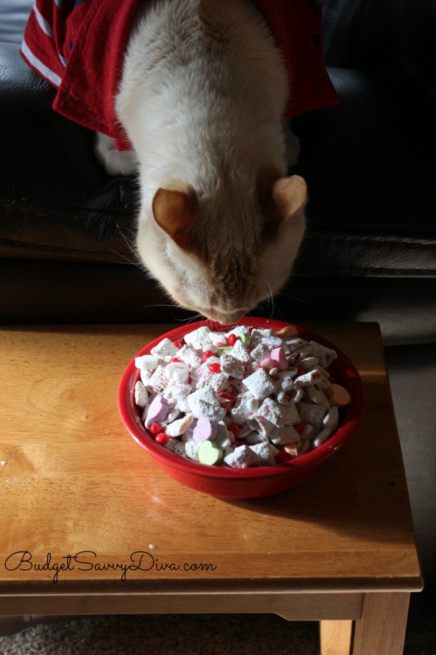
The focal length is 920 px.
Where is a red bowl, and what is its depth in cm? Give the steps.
Location: (253, 474)
Edges: (132, 434), (359, 421)
Size in pixels = √((359 - 132)² + (434 - 421)²) = 227 px
Real size ≈ 22.5 cm
Distance = focal length · real size / size in pixels = 920 · 22.5 / 227 = 91.2 cm
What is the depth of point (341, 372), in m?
1.000
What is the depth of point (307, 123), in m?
1.245
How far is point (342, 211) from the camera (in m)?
1.159
